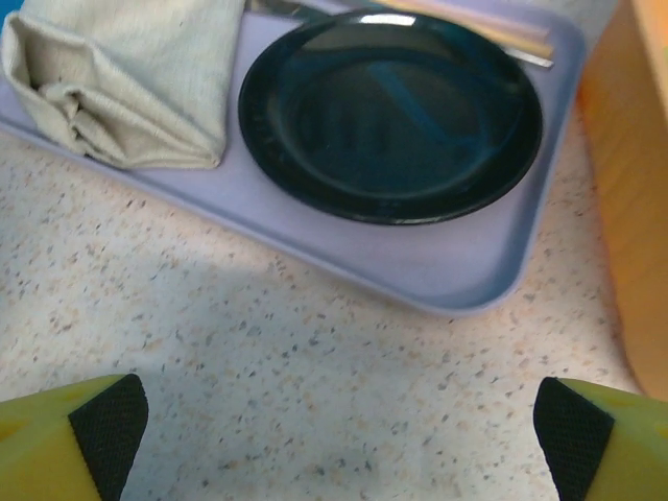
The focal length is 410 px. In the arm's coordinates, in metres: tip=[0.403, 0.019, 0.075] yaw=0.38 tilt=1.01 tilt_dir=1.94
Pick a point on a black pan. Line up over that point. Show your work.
Black pan: at (391, 115)
Spot straight below the gripper: (337, 432)
Error right in the image ≈ 0.028 m
Error up in the image ≈ 0.150 m
Image right, in the arm's axes = (cos(yaw), sin(yaw)) = (cos(0.38), sin(0.38)) = (0.929, 0.371)
Image up, in the arm's axes = (-sin(yaw), cos(yaw)) = (-0.371, 0.929)
Move = error right × image right + error up × image up = 0.028 × (0.929, 0.371) + 0.150 × (-0.371, 0.929) = (-0.030, 0.150) m
New position = tip + move = (0.403, 0.019) + (-0.030, 0.150) = (0.373, 0.169) m
Distance to move = √((-0.030)² + 0.150²) = 0.153 m
Lined up before the move (within 0.02 m)? 0.153 ≥ 0.02, so no
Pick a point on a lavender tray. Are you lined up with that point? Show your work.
Lavender tray: at (460, 266)
Spot straight below the gripper: (337, 432)
Error right in the image ≈ 0.053 m
Error up in the image ≈ 0.066 m
Image right, in the arm's axes = (cos(yaw), sin(yaw)) = (cos(0.38), sin(0.38)) = (0.929, 0.371)
Image up, in the arm's axes = (-sin(yaw), cos(yaw)) = (-0.371, 0.929)
Move = error right × image right + error up × image up = 0.053 × (0.929, 0.371) + 0.066 × (-0.371, 0.929) = (0.025, 0.081) m
New position = tip + move = (0.403, 0.019) + (0.025, 0.081) = (0.428, 0.100) m
Distance to move = √(0.025² + 0.081²) = 0.085 m
Lined up (within 0.02 m)? 0.085 ≥ 0.02, so no
